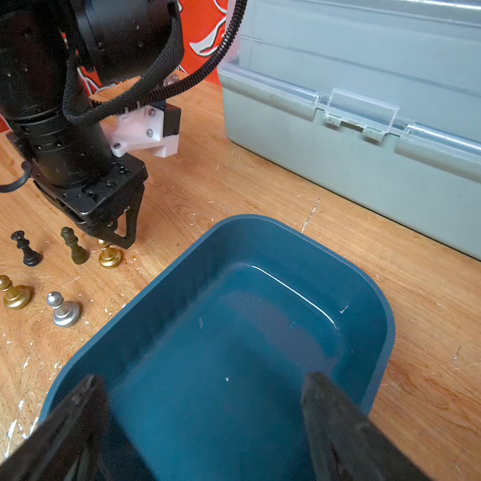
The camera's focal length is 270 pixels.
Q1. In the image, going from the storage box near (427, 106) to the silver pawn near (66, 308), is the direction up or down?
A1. down

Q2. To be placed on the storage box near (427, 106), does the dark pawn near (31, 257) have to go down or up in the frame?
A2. up

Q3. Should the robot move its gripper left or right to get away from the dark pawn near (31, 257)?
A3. right

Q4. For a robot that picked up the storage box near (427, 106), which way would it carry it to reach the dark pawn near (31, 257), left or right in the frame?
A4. left

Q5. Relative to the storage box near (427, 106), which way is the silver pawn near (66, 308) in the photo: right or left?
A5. left

